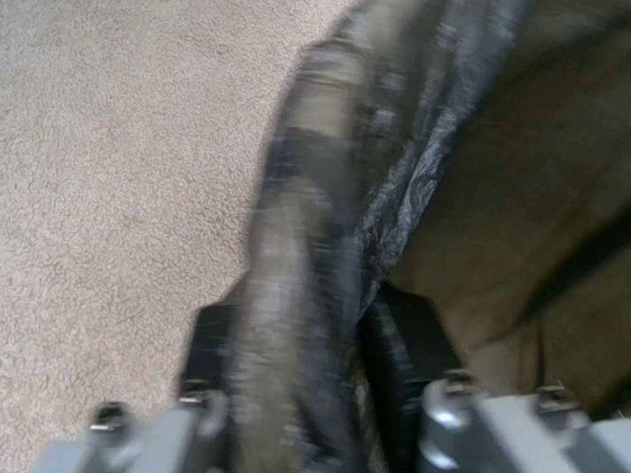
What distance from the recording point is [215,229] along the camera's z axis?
38.9 cm

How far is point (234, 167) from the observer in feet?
1.362

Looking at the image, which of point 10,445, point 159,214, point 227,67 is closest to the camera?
point 10,445

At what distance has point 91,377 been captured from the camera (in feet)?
1.071

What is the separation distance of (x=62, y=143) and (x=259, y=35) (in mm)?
216

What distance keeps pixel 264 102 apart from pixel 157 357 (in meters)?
0.216

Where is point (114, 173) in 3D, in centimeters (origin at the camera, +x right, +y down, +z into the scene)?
(-18.6, -4.4, 39.7)

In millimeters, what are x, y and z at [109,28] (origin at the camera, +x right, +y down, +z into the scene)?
(-219, -166, 461)

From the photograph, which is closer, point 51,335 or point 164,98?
point 51,335

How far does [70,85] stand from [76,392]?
237mm

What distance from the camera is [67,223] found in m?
0.372

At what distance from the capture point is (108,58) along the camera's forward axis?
1.463ft

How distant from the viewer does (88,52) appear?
44.6cm

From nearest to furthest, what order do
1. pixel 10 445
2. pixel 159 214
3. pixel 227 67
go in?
1. pixel 10 445
2. pixel 159 214
3. pixel 227 67

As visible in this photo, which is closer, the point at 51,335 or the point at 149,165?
the point at 51,335

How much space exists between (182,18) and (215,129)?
12.0cm

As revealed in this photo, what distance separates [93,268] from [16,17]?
0.253 m

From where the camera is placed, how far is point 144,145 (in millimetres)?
412

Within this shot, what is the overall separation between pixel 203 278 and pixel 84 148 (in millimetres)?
154

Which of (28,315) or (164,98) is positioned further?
(164,98)

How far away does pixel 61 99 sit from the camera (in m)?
0.419

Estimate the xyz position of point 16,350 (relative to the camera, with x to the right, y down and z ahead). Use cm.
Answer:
(-23.4, 6.7, 32.6)

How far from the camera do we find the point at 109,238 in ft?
1.222
